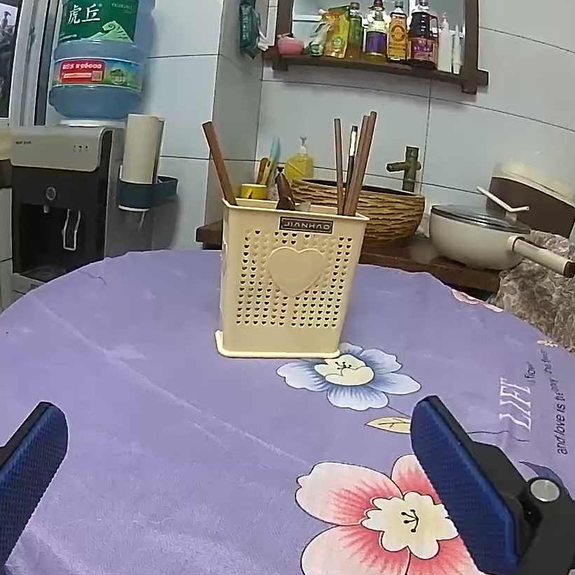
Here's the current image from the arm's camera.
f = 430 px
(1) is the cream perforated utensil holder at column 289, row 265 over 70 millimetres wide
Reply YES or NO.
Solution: YES
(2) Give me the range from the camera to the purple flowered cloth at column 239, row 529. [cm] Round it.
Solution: 22 centimetres
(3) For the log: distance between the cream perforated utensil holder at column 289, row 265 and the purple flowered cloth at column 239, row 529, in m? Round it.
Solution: 0.25 metres
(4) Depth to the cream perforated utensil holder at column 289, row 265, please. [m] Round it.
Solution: 0.41 metres
